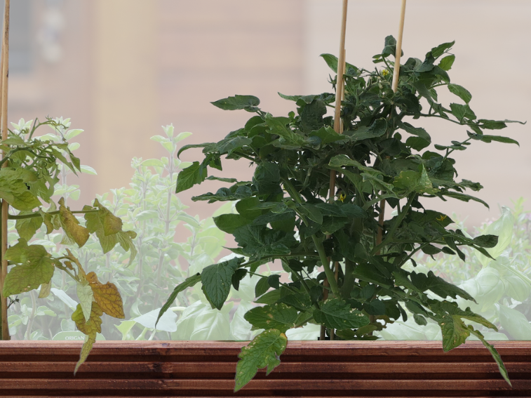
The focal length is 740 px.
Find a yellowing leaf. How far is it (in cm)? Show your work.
Location: (88, 329)
Edges: (76, 374), (92, 303)
Span in pixels = sqrt((92 - 76)**2 + (374 - 303)**2) = 73 px
True span ~ 9.2 cm
Depth = focal length * true span / span in pixels = 740 * 9.2 / 73 = 93.3 cm
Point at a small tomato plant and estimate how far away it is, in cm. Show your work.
Location: (346, 208)
Edges: (235, 389), (452, 44)
Span in pixels = sqrt((452 - 235)**2 + (389 - 44)**2) = 408 px
True span ~ 56.8 cm
Depth = focal length * true span / span in pixels = 740 * 56.8 / 408 = 103.0 cm
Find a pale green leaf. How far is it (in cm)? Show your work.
Location: (259, 356)
Edges: (234, 391), (281, 333)
Span in pixels = sqrt((281 - 234)**2 + (391 - 333)**2) = 75 px
True span ~ 9.0 cm
Depth = focal length * true span / span in pixels = 740 * 9.0 / 75 = 88.8 cm
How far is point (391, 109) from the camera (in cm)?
105.9
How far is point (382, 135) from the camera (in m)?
1.031
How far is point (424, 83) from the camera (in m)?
1.038
